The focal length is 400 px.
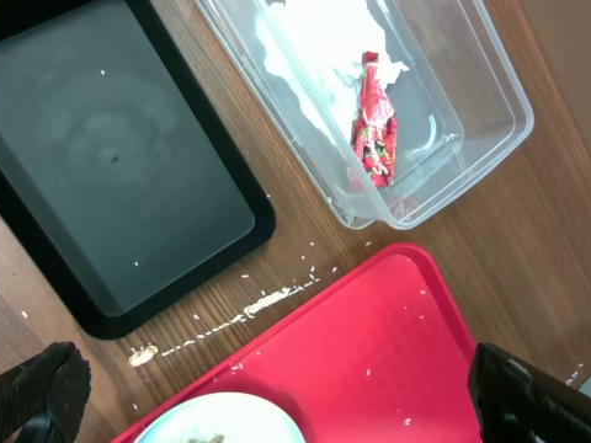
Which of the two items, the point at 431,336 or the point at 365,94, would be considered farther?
the point at 431,336

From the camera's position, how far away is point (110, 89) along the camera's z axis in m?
0.349

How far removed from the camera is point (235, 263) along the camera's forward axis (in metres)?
0.390

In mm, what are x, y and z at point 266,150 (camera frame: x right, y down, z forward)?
(-30, -71, 399)

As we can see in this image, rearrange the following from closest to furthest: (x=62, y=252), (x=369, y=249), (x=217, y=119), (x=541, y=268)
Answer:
(x=62, y=252) < (x=217, y=119) < (x=369, y=249) < (x=541, y=268)

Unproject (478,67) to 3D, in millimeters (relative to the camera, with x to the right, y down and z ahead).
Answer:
(176, -150, 393)

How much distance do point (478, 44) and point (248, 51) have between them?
0.217m

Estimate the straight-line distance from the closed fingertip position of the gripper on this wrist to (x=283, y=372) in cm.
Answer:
33.2

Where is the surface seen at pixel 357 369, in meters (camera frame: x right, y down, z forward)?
(0.066, 0.160, 0.433)

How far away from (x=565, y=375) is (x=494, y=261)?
0.649ft

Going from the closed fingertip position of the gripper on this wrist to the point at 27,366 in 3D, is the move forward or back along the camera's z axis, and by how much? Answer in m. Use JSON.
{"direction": "back", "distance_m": 0.020}

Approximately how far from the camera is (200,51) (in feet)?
1.232

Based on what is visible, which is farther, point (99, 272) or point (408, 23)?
point (408, 23)

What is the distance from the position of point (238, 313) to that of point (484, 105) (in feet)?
1.064

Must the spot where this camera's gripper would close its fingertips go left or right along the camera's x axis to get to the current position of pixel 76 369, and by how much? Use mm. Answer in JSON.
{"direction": "left", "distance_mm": 45}

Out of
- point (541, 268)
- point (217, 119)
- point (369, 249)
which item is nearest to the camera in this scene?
point (217, 119)

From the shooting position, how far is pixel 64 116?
33.8 centimetres

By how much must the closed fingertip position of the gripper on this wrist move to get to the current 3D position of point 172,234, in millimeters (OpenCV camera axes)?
(-110, -22, 273)

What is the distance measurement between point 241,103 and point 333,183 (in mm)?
122

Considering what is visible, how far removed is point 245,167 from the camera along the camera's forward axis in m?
0.388

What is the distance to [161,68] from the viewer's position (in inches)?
14.32

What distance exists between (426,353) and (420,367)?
17mm

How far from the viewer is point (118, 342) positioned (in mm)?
354

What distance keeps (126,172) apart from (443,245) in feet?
1.162

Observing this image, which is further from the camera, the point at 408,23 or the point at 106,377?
the point at 408,23

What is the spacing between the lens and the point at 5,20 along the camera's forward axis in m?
0.316

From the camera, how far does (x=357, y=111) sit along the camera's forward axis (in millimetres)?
409
